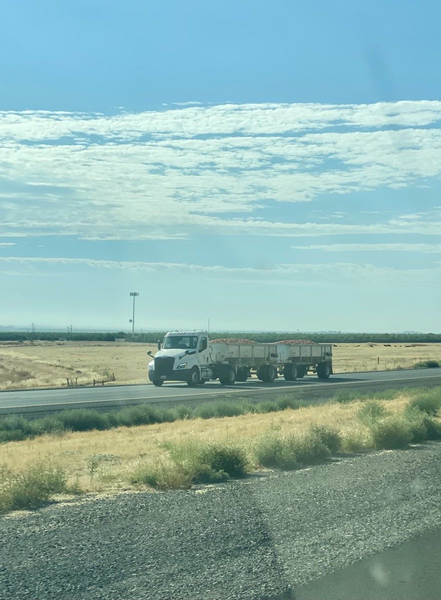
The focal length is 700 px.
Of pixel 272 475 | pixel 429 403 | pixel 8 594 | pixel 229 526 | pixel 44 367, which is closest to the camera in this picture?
pixel 8 594

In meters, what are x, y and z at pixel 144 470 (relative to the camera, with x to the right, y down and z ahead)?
(-1.24, 2.78, 11.48)

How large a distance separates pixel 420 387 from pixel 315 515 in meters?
31.9

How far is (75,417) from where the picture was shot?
23578 millimetres

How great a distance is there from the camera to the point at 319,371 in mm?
49719

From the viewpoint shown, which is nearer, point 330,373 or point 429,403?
point 429,403

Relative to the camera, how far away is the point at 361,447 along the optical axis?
15.3 meters

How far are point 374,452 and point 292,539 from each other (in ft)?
24.3

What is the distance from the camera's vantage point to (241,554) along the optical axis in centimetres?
722

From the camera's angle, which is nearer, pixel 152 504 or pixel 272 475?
pixel 152 504

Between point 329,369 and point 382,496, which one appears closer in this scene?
point 382,496

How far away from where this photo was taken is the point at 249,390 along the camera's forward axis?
38031mm

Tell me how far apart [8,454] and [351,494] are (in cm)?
889

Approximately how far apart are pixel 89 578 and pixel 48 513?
9.18 feet

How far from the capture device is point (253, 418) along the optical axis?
953 inches

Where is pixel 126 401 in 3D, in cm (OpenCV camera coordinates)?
(-424, 456, 3169)

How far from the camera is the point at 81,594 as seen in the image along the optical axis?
6.07 m

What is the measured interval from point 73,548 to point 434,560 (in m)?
3.66

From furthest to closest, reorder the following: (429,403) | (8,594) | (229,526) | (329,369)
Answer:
(329,369) > (429,403) > (229,526) > (8,594)

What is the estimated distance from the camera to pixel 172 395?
34844mm

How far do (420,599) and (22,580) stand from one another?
3.51 m

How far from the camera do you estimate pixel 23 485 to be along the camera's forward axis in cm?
981

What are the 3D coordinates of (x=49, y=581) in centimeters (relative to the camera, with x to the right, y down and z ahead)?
(-154, 254, 634)
